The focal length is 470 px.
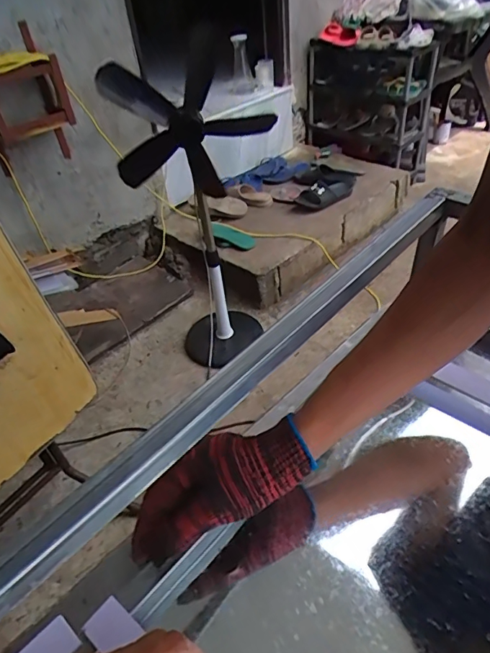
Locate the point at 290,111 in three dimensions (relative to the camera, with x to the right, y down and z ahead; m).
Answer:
(0.216, -1.033, 2.256)

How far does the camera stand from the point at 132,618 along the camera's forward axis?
0.337 meters

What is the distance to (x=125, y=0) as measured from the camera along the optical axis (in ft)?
4.945

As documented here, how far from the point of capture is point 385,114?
232.2 centimetres

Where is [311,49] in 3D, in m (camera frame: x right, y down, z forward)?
(0.303, -1.260, 2.136)

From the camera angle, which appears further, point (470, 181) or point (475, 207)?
point (470, 181)

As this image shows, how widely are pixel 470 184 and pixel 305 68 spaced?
42.94 inches

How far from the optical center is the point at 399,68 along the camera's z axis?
2144mm

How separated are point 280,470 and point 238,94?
205.3cm

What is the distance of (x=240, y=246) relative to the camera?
1.841 meters

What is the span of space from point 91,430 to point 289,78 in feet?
5.789

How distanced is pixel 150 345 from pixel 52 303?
0.362 meters

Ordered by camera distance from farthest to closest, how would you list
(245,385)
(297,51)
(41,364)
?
(297,51), (41,364), (245,385)

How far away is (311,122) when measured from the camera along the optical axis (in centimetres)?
234.2

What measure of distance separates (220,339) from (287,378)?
0.913 feet

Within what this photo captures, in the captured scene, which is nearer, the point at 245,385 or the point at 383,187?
the point at 245,385

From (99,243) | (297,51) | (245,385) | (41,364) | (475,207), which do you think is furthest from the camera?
(297,51)

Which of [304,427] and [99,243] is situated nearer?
[304,427]

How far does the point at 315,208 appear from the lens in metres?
1.914

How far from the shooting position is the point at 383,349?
37.3 centimetres

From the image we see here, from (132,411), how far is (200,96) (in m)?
0.907

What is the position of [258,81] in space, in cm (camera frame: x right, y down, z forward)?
(6.0, -110.8, 212.8)

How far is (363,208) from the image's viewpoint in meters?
1.949
